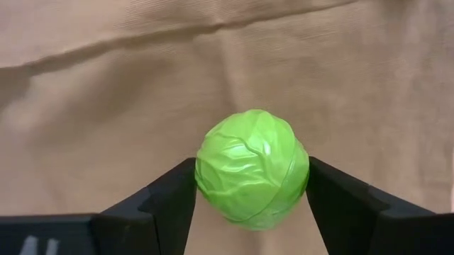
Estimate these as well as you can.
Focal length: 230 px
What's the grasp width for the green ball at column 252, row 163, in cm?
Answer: 4.7 centimetres
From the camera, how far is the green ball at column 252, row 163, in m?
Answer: 0.087 metres, roughly.
